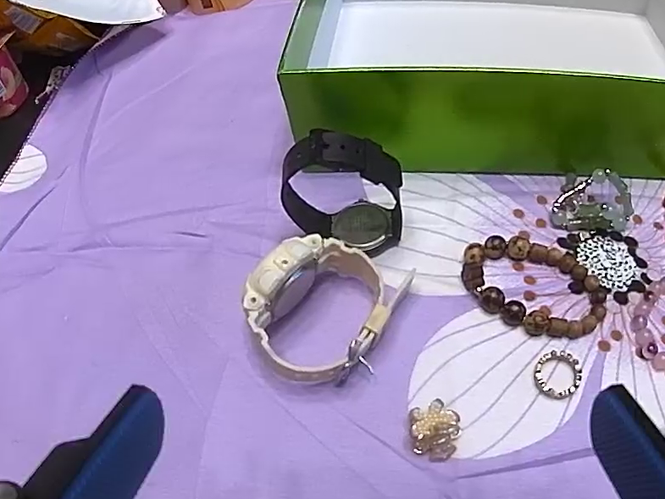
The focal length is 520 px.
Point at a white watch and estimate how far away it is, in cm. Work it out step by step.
Position in the image: (278, 285)
Endpoints: (250, 274), (378, 338)
Apparent span = √((378 - 250)² + (338 - 274)²) = 143 px
Real span ≈ 6.1 cm
Depth = focal length · real span / apparent span = 520 · 6.1 / 143 = 22.2 cm
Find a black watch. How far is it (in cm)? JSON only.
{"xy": [367, 227], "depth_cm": 26.7}
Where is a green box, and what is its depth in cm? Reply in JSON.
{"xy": [461, 47], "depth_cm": 36.3}
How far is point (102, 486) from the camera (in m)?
0.08
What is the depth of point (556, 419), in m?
0.21
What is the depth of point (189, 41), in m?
0.40
